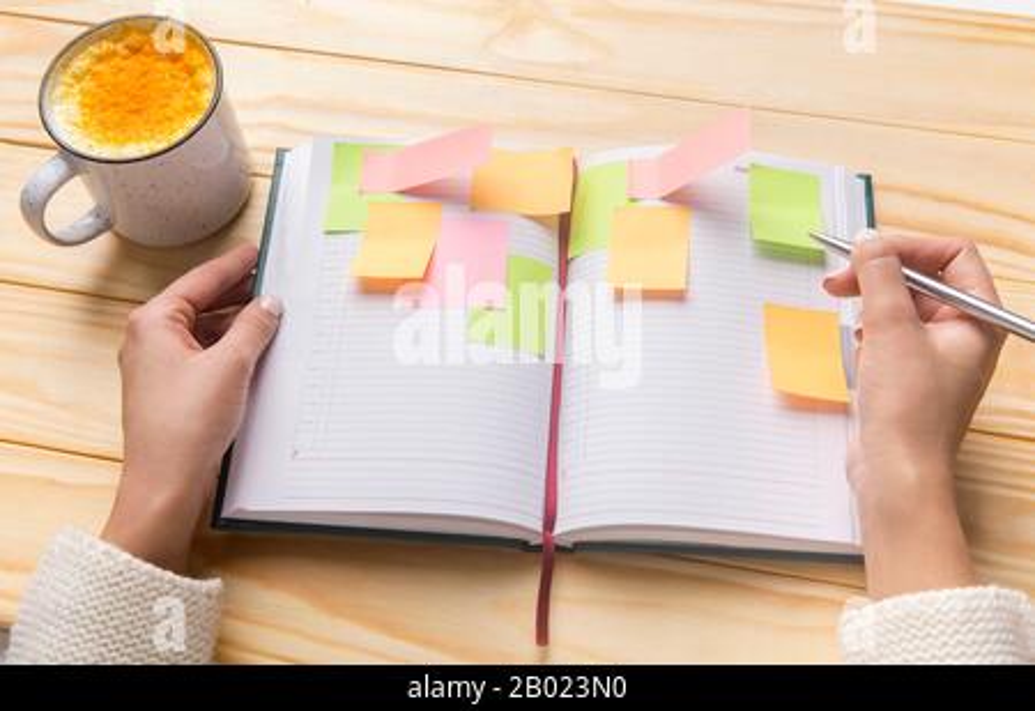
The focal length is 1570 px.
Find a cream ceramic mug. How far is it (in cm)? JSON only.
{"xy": [141, 136], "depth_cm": 75.0}
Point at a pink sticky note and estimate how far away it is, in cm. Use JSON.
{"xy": [426, 162], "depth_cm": 79.2}
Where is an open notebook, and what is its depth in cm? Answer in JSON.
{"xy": [504, 415], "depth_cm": 73.3}
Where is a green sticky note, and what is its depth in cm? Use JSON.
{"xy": [518, 311], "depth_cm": 75.8}
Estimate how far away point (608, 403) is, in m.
0.74
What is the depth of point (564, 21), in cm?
87.2
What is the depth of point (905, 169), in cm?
82.8
